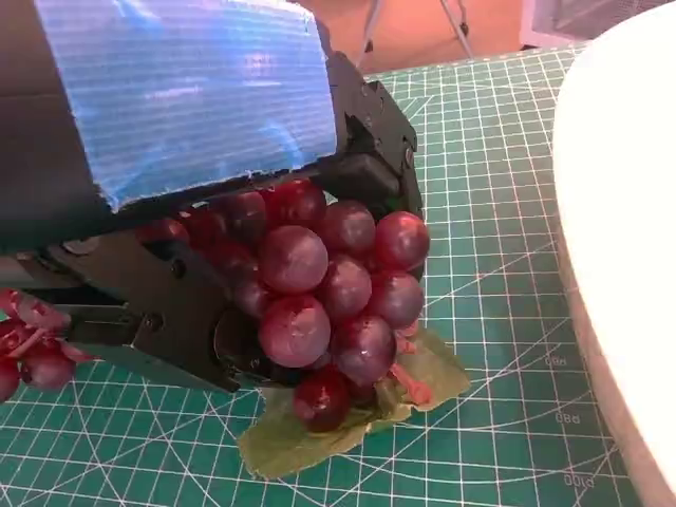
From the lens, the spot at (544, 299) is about 148mm away.
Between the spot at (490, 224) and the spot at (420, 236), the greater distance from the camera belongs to the spot at (490, 224).
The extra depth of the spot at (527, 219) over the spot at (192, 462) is 41mm.
